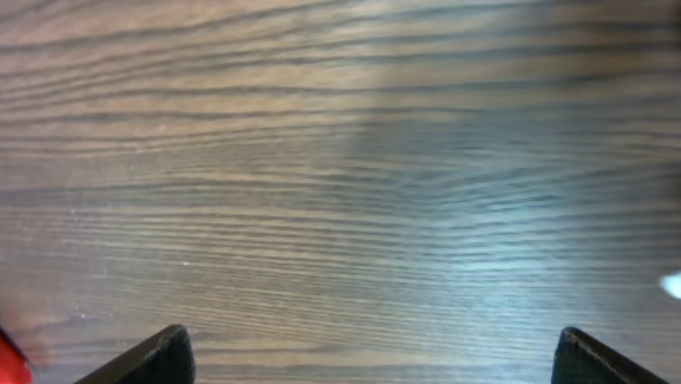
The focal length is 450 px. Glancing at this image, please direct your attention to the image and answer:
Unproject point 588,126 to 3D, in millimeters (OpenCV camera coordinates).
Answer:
(73, -19, 127)

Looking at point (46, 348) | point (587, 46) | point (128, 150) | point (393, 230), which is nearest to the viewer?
point (587, 46)

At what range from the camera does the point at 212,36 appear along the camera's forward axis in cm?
15.8

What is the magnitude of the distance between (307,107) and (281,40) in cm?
2.4

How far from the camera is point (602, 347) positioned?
0.255ft

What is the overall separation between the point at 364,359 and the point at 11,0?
0.210m

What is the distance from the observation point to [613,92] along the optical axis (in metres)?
0.120

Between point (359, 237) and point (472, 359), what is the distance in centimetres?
7.3

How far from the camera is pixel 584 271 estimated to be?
149 mm

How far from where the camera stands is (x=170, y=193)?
8.01 inches

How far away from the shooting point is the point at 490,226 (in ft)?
0.506

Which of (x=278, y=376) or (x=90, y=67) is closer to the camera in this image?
(x=90, y=67)

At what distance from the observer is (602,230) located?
5.52 inches

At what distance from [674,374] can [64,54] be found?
26.5 cm

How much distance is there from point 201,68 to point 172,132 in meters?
0.034

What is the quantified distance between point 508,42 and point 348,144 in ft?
0.206

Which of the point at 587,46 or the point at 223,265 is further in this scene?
the point at 223,265

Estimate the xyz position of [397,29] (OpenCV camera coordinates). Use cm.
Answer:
(1.7, -4.9, 13.4)

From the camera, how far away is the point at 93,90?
190 millimetres

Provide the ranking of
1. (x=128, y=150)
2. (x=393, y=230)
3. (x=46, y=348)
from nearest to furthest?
(x=393, y=230) → (x=128, y=150) → (x=46, y=348)

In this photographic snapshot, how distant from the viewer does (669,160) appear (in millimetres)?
123

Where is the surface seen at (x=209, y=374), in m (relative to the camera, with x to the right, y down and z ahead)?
(-0.076, 0.107, 0.268)

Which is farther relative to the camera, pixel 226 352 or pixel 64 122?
pixel 226 352
